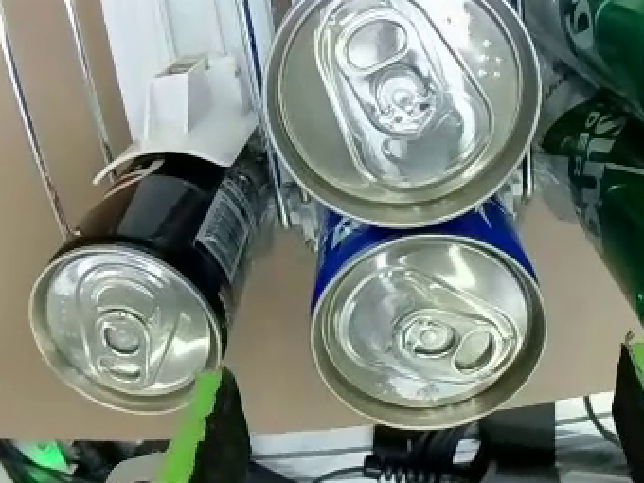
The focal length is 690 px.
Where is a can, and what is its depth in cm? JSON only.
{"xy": [404, 76], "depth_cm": 12.2}
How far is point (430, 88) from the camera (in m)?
0.122
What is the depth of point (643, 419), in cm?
11.6
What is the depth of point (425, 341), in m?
0.143
